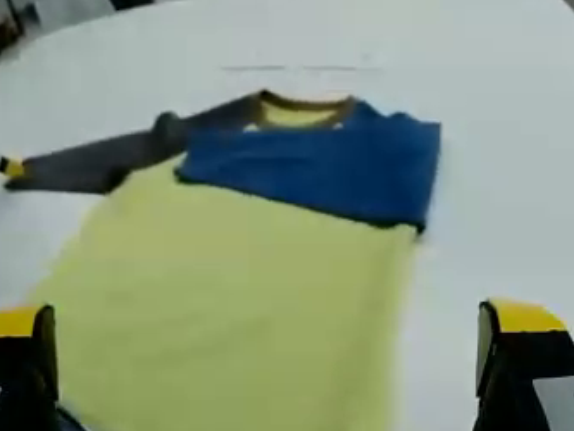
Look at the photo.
Could you estimate how far the spot at pixel <324, 31> is from the camera? Roughly is fine. Tell me briefly.
65 cm, roughly.
Camera distance of the big white table at pixel <549, 131>? Roughly is fine. Tell me briefly.
Depth: 35 cm.
Please give distance of the spot at pixel <57, 180> from the big white table at pixel <549, 131>. Roughly is fine. Tell me briefly.
About 67 cm apart.
In the actual world, the spot at pixel <90, 109> is how far from the spot at pixel <324, 31>? Roughly is fine. Tell me briefly.
roughly 49 cm
Is the spot at pixel <442, 102> more distant from the camera than 60 cm? Answer yes or no.
no
